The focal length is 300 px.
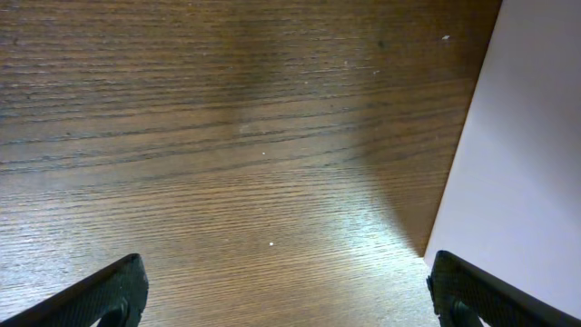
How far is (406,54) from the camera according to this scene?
0.437 feet

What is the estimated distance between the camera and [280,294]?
0.18 m

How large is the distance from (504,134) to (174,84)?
0.489 ft

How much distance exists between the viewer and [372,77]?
0.13 meters

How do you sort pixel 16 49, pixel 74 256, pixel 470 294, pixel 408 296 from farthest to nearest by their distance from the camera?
1. pixel 408 296
2. pixel 74 256
3. pixel 16 49
4. pixel 470 294

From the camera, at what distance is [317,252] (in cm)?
17.0

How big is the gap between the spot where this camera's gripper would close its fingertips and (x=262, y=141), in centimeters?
6.0

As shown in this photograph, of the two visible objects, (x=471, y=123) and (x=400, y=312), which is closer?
(x=471, y=123)

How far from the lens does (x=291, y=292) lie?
0.587ft

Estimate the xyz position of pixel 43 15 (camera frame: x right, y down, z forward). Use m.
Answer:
(-0.083, -0.050, 0.098)

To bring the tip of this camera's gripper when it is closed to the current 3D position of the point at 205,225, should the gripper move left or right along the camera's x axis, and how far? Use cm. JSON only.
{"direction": "left", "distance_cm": 4.2}

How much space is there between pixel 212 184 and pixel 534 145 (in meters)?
0.14

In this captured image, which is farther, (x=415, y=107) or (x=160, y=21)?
(x=415, y=107)

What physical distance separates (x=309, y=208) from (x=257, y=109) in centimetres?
6.0

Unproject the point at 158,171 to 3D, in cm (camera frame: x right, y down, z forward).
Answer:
(-5.9, 0.3, 12.9)

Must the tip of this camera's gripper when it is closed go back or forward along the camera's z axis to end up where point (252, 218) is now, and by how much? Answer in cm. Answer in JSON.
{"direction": "forward", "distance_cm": 5.5}

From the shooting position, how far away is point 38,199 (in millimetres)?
122

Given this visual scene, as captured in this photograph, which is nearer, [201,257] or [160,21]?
[160,21]

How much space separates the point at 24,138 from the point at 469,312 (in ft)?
0.53

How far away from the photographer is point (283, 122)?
13.3 centimetres

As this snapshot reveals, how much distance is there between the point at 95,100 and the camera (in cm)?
11.2

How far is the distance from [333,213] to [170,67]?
0.11 metres

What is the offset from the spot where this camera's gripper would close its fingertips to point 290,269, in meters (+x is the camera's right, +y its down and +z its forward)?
(0.000, 0.027, 0.075)

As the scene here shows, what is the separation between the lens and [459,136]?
0.524 feet

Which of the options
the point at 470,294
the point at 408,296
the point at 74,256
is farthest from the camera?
the point at 408,296

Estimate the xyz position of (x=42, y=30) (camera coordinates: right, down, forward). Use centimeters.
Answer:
(-8.5, -4.6, 10.0)

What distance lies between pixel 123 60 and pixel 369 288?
0.614 feet
